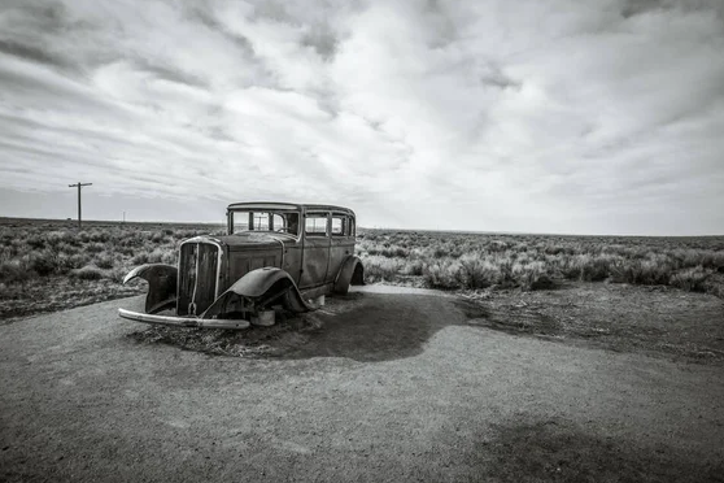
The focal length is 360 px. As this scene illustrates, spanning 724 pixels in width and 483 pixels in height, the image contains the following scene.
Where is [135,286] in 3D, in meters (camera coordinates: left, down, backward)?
(6.40, 1.27, -10.14)

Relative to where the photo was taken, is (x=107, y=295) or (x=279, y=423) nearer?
(x=279, y=423)

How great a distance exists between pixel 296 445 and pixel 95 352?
3.64 metres

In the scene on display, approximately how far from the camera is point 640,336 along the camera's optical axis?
6.47m

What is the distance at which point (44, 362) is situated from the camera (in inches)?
177

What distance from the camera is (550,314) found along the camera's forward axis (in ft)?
26.5

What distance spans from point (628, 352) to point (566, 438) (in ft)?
10.9

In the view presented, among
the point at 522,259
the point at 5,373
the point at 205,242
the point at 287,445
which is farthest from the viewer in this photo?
the point at 522,259

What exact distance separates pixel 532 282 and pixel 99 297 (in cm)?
1148

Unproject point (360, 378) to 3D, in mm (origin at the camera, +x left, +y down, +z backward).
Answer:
(30, 1633, -4373)

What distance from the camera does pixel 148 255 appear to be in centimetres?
1439

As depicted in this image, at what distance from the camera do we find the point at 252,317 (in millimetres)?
6046

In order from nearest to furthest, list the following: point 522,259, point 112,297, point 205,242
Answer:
point 205,242, point 112,297, point 522,259

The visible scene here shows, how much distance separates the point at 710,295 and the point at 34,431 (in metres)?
13.4

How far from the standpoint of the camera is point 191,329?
19.4 ft

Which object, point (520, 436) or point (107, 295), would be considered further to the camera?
point (107, 295)

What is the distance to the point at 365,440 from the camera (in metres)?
3.09

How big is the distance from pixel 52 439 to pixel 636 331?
844 centimetres

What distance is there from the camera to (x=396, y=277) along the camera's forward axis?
13.2 metres

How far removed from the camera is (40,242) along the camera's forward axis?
59.9ft

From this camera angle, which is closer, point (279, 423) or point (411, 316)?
point (279, 423)

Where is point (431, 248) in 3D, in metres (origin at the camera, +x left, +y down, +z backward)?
(-4.17, 0.45, -22.22)

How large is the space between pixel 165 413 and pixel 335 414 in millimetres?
1600
